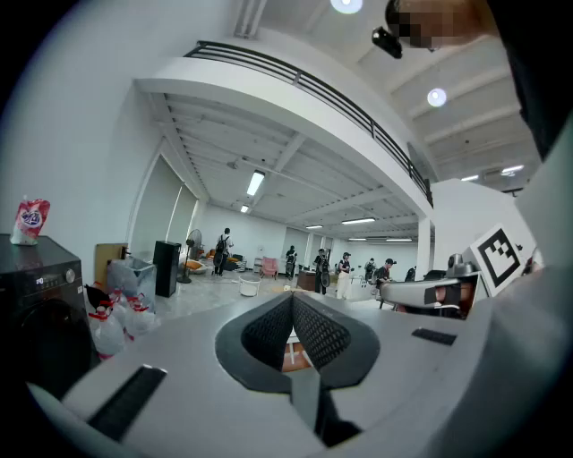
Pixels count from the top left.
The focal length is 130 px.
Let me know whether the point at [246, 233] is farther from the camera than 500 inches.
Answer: No
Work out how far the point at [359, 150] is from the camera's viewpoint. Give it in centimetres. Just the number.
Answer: 136.6
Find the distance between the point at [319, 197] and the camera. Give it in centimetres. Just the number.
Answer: 348.2
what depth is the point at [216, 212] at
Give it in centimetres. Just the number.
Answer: 551.8
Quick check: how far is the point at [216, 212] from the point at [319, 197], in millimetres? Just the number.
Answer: 4529
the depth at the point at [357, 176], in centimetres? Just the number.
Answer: 223.5
